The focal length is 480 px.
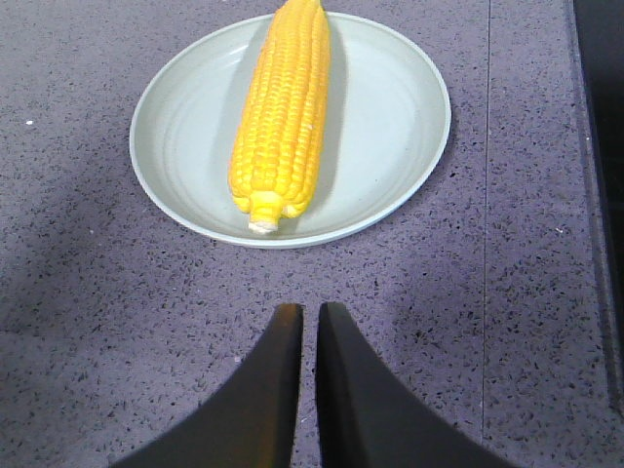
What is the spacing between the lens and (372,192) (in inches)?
11.17

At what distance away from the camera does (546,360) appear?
221mm

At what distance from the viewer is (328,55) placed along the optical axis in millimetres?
309

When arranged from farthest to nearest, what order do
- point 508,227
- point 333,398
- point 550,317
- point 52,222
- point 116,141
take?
1. point 116,141
2. point 52,222
3. point 508,227
4. point 550,317
5. point 333,398

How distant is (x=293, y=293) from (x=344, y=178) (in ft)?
0.263

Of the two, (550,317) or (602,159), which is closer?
(550,317)

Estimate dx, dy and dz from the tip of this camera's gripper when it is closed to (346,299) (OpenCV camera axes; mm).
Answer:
(18, 12, 127)

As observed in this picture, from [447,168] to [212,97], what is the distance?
0.540 feet

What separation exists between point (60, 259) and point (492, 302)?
24.0 centimetres

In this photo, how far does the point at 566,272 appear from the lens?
0.243 m

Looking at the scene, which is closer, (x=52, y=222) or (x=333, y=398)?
(x=333, y=398)

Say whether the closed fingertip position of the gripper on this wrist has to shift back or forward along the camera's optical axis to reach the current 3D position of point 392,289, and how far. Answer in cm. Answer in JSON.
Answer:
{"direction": "forward", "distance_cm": 12.7}

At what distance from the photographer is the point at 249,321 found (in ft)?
0.812

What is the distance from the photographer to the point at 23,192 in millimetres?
317

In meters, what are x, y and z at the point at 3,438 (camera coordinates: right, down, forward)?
(-0.147, 0.105, 0.231)

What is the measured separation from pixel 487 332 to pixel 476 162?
0.344 feet

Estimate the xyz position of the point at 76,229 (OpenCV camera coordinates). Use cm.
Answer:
(-14.3, 0.7, 29.4)

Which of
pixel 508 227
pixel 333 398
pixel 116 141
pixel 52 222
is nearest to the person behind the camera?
pixel 333 398

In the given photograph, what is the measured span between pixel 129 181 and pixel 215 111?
2.88 inches

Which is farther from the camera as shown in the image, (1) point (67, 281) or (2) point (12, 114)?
(2) point (12, 114)

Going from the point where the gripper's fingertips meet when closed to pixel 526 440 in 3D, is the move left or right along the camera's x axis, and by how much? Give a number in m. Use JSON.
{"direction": "right", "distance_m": 0.090}

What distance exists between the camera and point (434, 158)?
10.57 inches

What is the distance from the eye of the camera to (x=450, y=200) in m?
0.274

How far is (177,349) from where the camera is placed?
0.802 ft

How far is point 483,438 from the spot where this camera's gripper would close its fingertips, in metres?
0.130

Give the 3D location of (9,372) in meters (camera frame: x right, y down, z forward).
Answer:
(-0.155, 0.079, 0.249)

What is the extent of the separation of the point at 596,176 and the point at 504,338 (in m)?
0.116
